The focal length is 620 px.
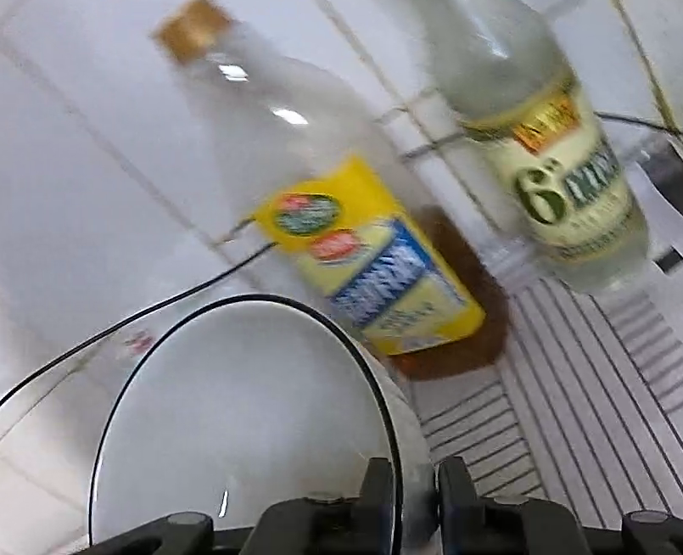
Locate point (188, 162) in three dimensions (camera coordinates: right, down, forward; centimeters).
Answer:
(-9.3, -7.0, 36.7)

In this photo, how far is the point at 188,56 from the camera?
0.897 ft

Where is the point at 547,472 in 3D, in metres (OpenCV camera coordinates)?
(0.103, 0.097, 0.290)

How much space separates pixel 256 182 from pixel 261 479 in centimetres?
17.2

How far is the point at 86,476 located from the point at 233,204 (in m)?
0.30

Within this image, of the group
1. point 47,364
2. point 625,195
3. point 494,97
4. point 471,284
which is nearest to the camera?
point 494,97

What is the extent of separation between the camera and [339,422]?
0.16 metres

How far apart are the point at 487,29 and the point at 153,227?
0.24 meters

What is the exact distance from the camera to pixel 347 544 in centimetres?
8.4

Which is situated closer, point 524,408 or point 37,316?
point 524,408

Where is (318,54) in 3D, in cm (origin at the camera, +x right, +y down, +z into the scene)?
(-1.5, -12.7, 34.1)

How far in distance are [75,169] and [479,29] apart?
0.814 ft

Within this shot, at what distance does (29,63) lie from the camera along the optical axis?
0.32 m

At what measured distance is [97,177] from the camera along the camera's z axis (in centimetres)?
36.5

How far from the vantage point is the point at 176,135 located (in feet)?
1.17

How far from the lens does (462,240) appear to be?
0.35 meters

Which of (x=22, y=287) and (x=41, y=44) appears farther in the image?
(x=22, y=287)

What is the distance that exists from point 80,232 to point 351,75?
0.20 m

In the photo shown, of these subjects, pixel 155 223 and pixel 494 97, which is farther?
pixel 155 223

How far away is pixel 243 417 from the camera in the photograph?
17.8cm

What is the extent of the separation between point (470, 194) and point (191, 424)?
0.27 metres

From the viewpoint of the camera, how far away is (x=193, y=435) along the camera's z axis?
0.18 m

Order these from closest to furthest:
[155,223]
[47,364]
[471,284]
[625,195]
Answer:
[625,195] → [471,284] → [155,223] → [47,364]
